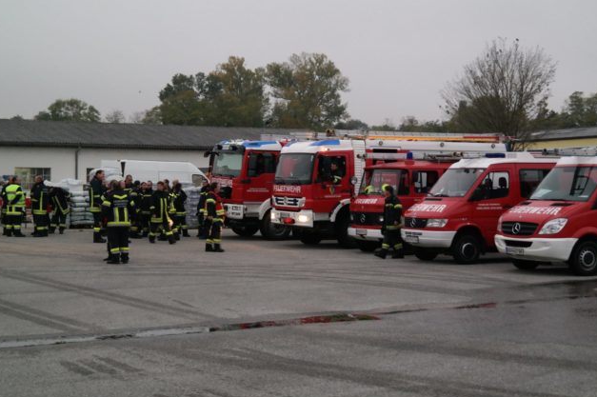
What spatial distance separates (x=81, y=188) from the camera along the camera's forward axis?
27791 millimetres

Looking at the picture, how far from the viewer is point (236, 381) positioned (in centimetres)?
677

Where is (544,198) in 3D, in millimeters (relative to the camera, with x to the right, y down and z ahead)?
(5112, 0, 15238)

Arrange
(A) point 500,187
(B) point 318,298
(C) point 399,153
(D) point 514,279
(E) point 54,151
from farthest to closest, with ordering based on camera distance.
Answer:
(E) point 54,151 → (C) point 399,153 → (A) point 500,187 → (D) point 514,279 → (B) point 318,298

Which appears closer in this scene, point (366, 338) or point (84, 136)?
point (366, 338)

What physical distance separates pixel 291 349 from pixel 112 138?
43591 millimetres

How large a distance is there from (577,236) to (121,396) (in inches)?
415

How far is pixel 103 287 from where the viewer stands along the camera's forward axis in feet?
41.5

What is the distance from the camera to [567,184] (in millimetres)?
15177

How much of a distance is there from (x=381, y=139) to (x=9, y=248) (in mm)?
10626

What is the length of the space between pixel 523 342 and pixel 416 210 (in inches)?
343

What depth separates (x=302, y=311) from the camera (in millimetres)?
10581

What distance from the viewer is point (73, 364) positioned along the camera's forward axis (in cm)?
744

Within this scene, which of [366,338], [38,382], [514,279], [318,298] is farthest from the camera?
[514,279]

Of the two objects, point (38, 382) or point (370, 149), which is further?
point (370, 149)

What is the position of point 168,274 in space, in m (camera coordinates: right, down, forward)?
(-2.56, 1.50, 14.47)

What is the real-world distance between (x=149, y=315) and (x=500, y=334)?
185 inches

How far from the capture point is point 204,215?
70.7ft

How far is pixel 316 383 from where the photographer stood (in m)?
6.68

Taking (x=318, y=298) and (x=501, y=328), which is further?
(x=318, y=298)

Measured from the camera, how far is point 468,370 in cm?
714

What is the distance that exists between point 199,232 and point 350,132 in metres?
6.13

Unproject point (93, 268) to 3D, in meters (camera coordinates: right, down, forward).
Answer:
(-4.21, 1.45, 15.13)
